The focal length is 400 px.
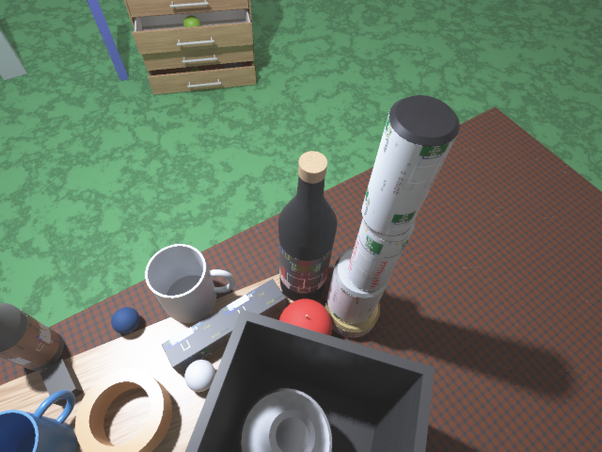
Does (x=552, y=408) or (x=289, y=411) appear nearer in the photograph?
(x=289, y=411)

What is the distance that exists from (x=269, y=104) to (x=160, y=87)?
55.1 centimetres

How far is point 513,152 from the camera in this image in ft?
2.769

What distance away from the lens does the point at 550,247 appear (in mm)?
721

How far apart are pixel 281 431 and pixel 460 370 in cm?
28.4

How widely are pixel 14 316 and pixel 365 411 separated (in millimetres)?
478

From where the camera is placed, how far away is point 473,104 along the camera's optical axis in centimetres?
207.4

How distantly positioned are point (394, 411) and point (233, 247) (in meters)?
0.375

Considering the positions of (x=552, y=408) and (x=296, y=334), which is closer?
(x=296, y=334)

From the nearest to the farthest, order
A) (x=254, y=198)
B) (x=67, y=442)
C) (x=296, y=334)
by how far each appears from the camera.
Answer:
(x=296, y=334) → (x=67, y=442) → (x=254, y=198)

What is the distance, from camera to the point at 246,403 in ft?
1.832

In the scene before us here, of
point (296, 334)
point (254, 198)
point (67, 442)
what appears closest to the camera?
point (296, 334)

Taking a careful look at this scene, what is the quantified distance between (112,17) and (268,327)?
2640 millimetres

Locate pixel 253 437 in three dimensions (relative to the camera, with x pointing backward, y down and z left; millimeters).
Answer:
(-497, 265, 60)

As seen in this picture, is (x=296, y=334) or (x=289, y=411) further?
(x=289, y=411)

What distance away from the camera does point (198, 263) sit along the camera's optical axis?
61.6 cm

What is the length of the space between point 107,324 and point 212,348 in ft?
0.578

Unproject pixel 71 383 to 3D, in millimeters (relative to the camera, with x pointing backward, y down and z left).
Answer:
(-547, 217, 316)

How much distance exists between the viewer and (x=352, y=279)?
1.649ft

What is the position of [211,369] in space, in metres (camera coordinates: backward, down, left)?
(-0.555, 0.201, 0.126)

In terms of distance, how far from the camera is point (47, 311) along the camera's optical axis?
1411 mm

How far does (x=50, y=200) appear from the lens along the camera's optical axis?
166.5 cm

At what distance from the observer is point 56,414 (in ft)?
1.801
